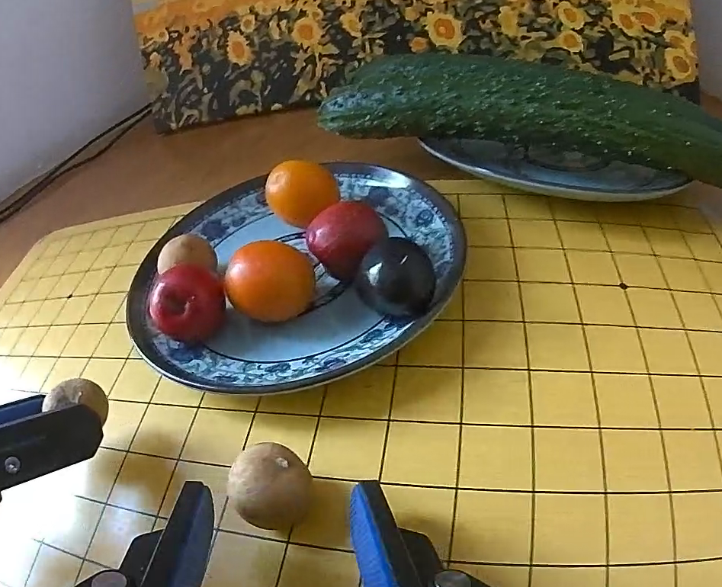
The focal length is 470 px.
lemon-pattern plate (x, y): Not in this picture
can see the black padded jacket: No
camera range to the spot at 537,230: 8.3 inches
more distant: the spot at 536,536 or the blue-patterned plate at 283,365: The blue-patterned plate at 283,365
distance camera to the spot at 622,418: 5.4 inches
